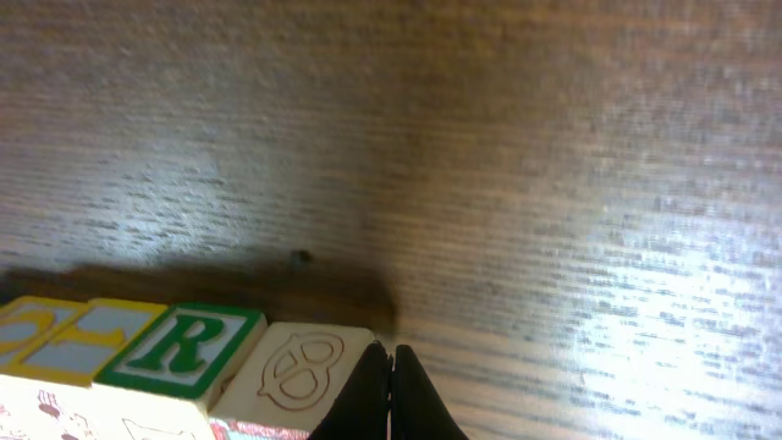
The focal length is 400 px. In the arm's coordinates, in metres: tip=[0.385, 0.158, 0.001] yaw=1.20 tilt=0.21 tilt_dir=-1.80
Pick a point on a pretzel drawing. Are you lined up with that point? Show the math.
Pretzel drawing: pixel (299, 366)
Spot straight below the gripper: (394, 339)
Error right in the image: about -0.019 m
Error up in the image: about 0.002 m
Image right, in the arm's axes = (cos(yaw), sin(yaw)) = (cos(1.20), sin(1.20)) = (0.362, 0.932)
Image up, in the arm's axes = (-sin(yaw), cos(yaw)) = (-0.932, 0.362)
Move = error right * image right + error up * image up = -0.019 * (0.362, 0.932) + 0.002 * (-0.932, 0.362) = (-0.009, -0.017) m
Goal = tip + move = (0.385, 0.158) + (-0.009, -0.017) = (0.376, 0.141) m
Distance to move = sqrt((-0.009)^2 + (-0.017)^2) = 0.019 m
Lined up (within 0.02 m)? 0.019 < 0.02, so yes
